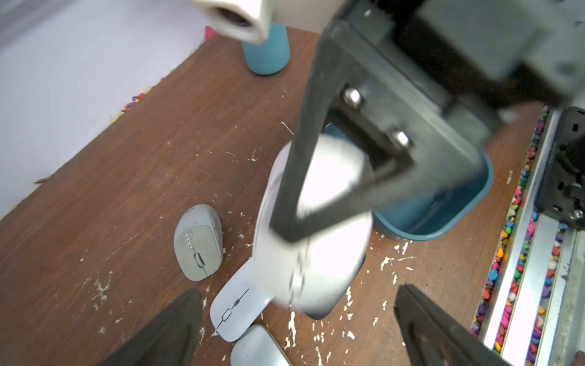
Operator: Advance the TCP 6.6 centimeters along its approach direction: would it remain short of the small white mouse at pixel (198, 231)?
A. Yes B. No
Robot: A
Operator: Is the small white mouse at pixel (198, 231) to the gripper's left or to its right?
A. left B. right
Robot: A
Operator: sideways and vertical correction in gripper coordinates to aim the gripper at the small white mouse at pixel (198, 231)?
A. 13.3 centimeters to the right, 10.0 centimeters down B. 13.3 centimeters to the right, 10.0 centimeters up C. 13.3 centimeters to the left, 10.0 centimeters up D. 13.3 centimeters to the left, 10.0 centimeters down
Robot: D
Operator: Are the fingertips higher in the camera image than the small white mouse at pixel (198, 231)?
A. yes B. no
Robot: B
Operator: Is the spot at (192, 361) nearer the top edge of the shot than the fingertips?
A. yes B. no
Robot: B
